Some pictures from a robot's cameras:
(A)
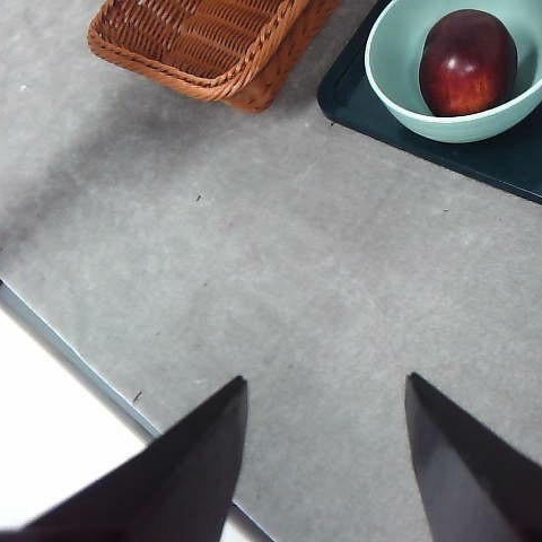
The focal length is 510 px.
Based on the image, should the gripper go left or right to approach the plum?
right
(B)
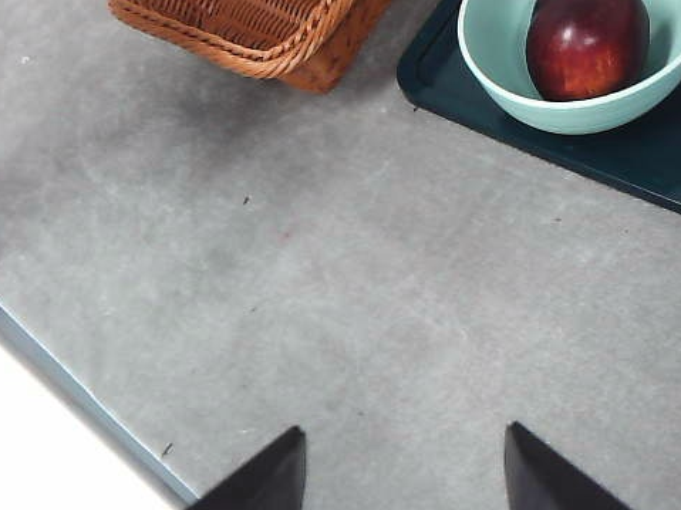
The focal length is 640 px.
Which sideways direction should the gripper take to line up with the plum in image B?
right
